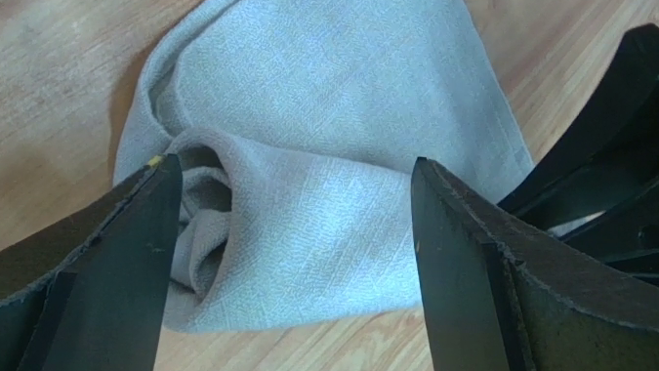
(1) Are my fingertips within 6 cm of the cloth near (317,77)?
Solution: no
